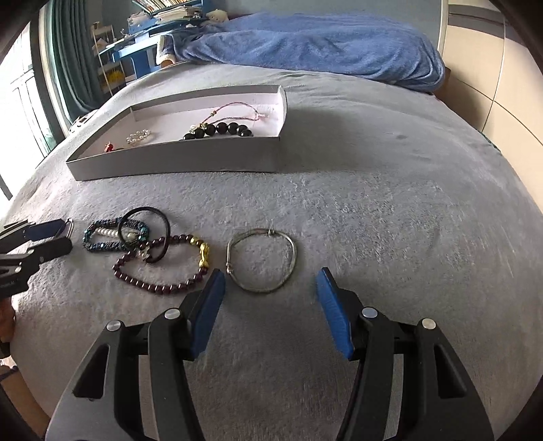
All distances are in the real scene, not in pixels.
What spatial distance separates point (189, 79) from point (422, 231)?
0.75m

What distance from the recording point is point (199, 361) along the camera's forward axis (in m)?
0.09

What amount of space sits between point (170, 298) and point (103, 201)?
14.8 cm

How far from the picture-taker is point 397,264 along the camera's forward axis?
0.406 feet

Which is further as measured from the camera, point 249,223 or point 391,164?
point 391,164

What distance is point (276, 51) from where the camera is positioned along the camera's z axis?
67.2 centimetres

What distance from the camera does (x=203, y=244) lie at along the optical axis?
13.2 centimetres

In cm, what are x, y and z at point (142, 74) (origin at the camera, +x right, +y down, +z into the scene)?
(-114.8, -134.7, 127.1)

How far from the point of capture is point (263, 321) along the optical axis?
0.10m

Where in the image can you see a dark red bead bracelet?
(159, 288)

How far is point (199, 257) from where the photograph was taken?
5.16 inches

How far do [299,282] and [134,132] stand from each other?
0.35 meters

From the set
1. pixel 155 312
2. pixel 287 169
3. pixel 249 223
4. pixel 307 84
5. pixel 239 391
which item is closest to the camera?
pixel 239 391

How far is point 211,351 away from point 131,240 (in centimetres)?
10.2

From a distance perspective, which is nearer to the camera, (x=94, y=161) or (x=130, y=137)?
(x=94, y=161)

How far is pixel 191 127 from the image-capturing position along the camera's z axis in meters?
0.25

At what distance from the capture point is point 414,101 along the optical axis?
0.46 m

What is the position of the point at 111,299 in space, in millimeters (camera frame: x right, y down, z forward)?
(-108, 53, 106)
